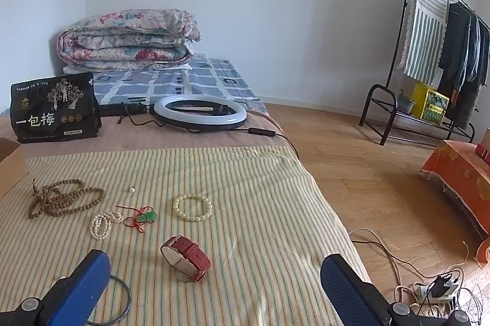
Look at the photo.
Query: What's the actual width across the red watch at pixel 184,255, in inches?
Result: approx. 2.3 in
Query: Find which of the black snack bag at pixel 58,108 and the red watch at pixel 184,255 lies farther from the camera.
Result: the black snack bag
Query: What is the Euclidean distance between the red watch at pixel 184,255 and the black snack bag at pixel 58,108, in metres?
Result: approx. 0.484 m
